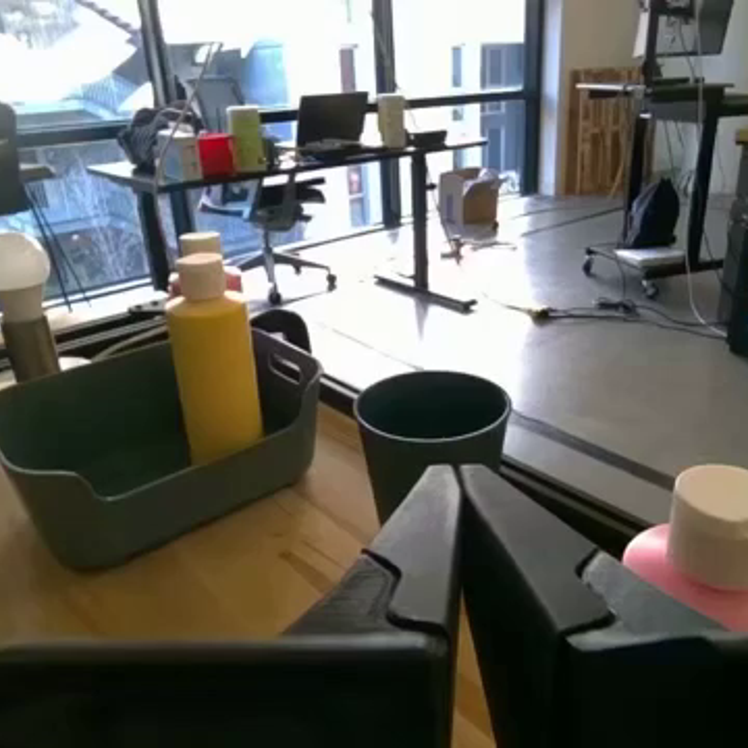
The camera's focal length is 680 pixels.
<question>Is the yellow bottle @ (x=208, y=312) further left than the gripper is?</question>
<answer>yes</answer>
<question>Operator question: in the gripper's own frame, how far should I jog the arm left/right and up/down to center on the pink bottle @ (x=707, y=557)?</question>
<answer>right: 7 centimetres, down: 5 centimetres</answer>
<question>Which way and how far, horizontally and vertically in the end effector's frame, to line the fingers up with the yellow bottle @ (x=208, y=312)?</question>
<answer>left: 13 centimetres, down: 5 centimetres</answer>
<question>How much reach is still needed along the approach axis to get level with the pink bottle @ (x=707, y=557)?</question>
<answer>~5 centimetres</answer>
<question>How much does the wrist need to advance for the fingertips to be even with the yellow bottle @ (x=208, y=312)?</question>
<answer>~29 centimetres</answer>
